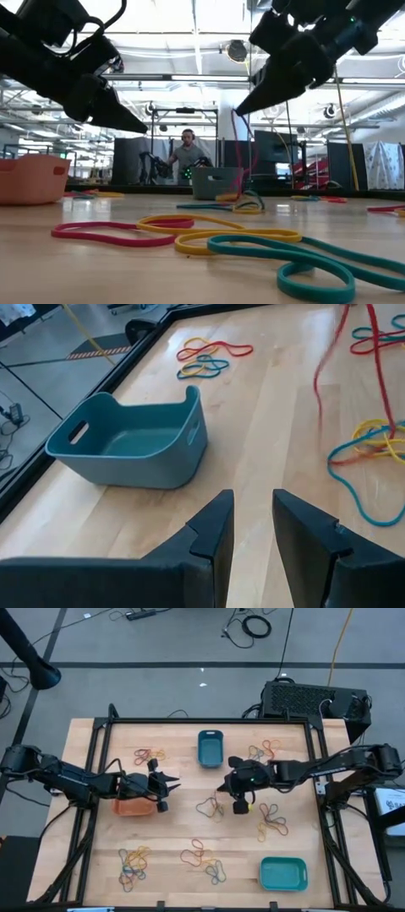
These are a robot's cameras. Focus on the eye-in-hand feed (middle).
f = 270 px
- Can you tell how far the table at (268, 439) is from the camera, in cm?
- 28.0 centimeters.
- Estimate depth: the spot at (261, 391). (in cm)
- 34.1 centimeters.
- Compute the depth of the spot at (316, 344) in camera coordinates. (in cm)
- 37.8 centimeters.
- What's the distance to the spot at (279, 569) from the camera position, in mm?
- 189 millimeters.
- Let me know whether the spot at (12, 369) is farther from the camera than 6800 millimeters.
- Nope.
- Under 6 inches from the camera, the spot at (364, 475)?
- Nope.
